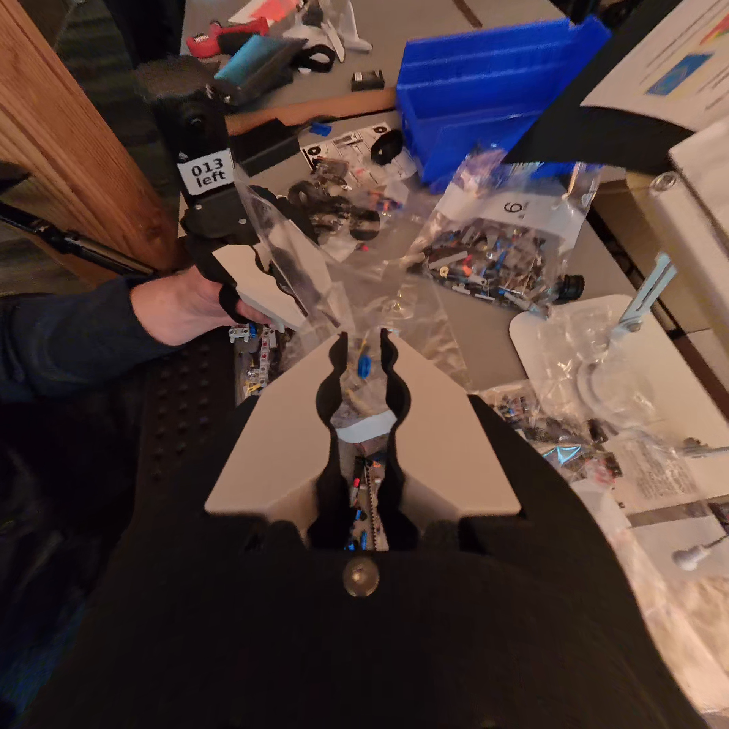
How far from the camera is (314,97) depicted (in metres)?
0.53

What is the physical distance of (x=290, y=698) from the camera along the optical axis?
3.8 centimetres

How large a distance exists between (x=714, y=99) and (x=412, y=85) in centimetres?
42.4

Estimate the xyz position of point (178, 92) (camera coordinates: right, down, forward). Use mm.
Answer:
(-108, -158, 178)

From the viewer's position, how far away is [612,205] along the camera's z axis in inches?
17.16

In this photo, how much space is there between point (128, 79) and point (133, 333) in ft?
9.69

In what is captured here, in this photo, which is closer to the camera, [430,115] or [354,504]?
[354,504]

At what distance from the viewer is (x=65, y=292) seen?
1373mm

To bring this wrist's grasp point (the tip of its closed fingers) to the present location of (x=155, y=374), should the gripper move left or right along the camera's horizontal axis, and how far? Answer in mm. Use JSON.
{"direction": "left", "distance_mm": 237}

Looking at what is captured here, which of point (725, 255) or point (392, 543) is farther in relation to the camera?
point (392, 543)

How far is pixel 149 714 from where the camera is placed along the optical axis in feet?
0.12

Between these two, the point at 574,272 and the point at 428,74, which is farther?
the point at 428,74

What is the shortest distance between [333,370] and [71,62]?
3730 millimetres

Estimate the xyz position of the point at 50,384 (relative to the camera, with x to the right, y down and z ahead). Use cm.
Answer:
(-35.7, 2.2, 34.8)

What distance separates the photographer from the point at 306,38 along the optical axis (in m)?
0.56

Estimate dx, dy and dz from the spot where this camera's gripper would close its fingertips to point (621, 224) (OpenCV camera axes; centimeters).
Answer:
(35.4, -17.7, 26.9)

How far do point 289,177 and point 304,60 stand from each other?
0.827 ft

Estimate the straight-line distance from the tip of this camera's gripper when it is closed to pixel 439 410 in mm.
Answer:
73

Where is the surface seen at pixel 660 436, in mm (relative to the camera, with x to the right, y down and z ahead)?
(284, 69, 293)

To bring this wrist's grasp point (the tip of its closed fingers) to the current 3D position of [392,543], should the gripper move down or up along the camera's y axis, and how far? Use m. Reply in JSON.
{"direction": "down", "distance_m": 0.180}

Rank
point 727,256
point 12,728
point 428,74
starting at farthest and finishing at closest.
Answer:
point 428,74 → point 12,728 → point 727,256

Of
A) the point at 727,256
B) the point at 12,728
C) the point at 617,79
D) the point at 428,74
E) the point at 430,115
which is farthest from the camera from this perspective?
the point at 430,115

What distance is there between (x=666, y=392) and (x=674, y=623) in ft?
0.69

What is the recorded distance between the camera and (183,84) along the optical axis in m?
0.18

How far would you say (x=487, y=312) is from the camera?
380 mm

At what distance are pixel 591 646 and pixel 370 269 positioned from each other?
0.40 metres

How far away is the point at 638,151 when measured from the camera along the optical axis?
0.775ft
